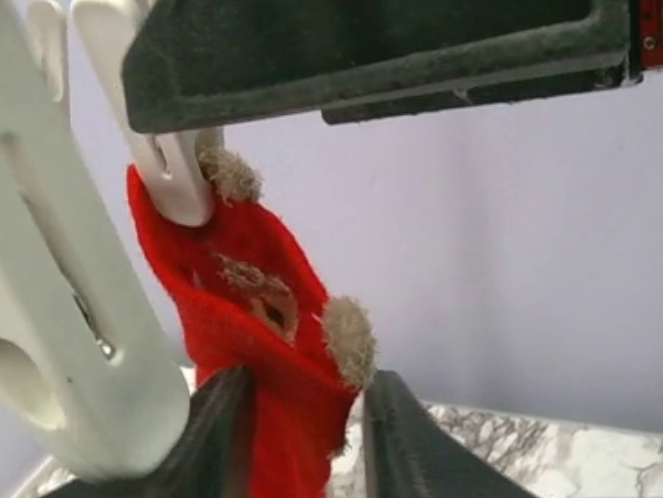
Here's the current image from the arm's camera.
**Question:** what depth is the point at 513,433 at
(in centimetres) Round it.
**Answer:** 59 centimetres

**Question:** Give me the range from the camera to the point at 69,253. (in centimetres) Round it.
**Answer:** 9 centimetres

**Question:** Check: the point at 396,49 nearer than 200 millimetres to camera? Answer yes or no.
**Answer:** yes

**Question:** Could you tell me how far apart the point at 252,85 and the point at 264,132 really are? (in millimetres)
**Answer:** 504 millimetres

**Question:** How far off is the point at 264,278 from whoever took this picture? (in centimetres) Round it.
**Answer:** 14 centimetres

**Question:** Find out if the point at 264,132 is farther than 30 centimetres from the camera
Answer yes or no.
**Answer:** yes

